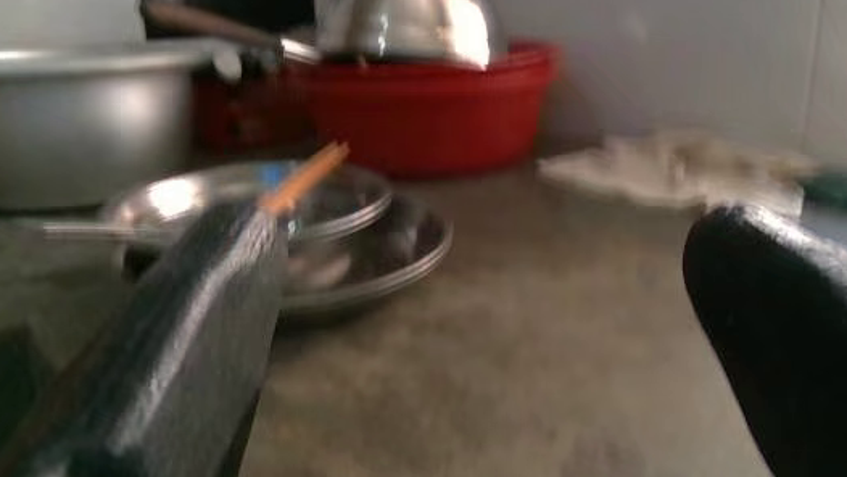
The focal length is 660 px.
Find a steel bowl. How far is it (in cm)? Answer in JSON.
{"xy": [385, 20], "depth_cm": 60.4}
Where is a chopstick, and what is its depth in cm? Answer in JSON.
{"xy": [318, 165], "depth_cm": 41.6}
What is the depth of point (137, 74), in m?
0.524
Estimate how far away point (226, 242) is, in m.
0.076
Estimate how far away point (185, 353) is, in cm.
6.0
